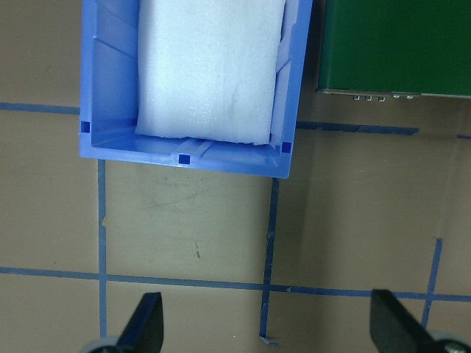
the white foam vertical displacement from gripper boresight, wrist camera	17.8cm up
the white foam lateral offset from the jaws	4.9cm left
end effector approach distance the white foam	26.4cm
